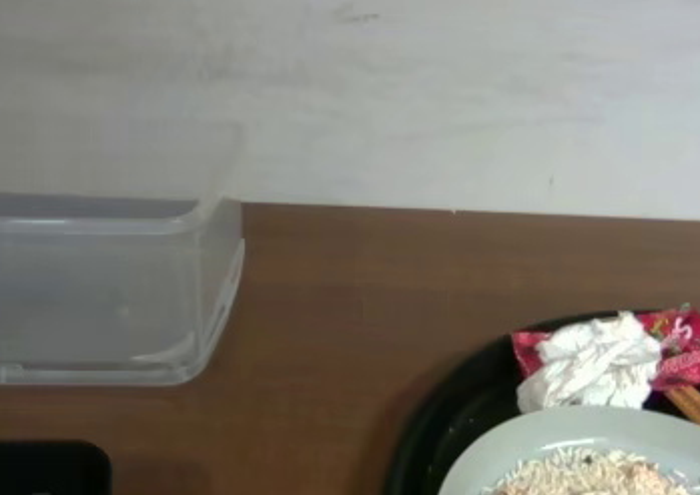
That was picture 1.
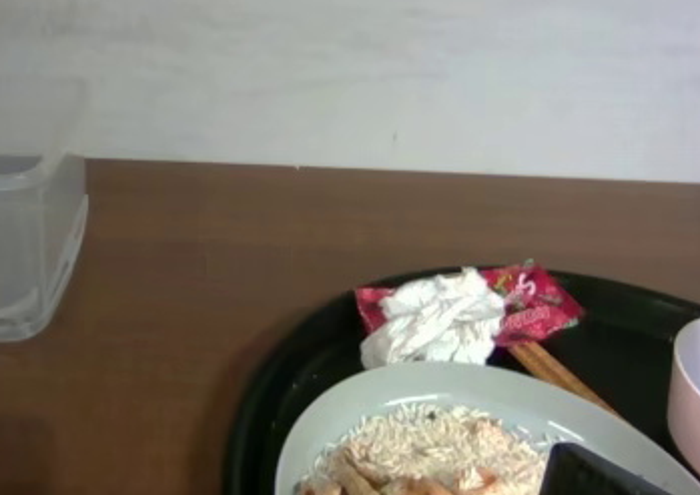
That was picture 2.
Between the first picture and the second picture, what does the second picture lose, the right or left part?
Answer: left
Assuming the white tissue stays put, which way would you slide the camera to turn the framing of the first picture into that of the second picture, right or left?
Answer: right
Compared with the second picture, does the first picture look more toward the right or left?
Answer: left
